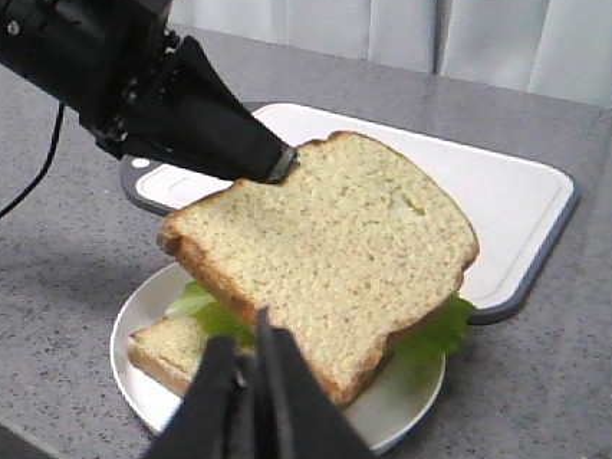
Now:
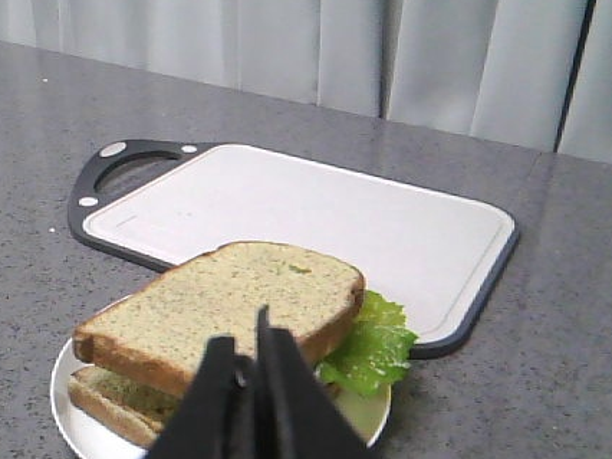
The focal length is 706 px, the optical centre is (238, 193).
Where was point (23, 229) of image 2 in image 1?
[78, 190]
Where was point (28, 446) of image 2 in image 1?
[90, 404]
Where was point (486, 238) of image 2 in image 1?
[543, 200]
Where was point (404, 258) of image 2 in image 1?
hidden
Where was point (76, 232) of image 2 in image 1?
[130, 193]
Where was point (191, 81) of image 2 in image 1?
[239, 37]
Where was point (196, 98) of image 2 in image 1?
[244, 55]
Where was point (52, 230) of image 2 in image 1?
[106, 192]
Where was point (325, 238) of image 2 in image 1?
hidden
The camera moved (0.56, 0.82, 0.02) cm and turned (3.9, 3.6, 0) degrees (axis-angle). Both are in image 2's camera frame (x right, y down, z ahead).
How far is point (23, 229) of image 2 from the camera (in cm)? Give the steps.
Same point in image 1: (78, 190)
Lens distortion: small
With the camera's turn undone = (78, 190) rotated by (-3.9, -3.6, 0) degrees = (30, 238)
Shift in y = 238 - 229 = 9 px, too small to triangulate
Estimated depth ~ 57.5 cm
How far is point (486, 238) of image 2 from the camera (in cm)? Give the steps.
Same point in image 1: (543, 200)
Lens distortion: small
With the camera's turn undone = (543, 200) rotated by (-3.9, -3.6, 0) degrees = (492, 247)
Shift in y = 247 - 238 = 9 px, too small to triangulate
Estimated depth ~ 56.6 cm
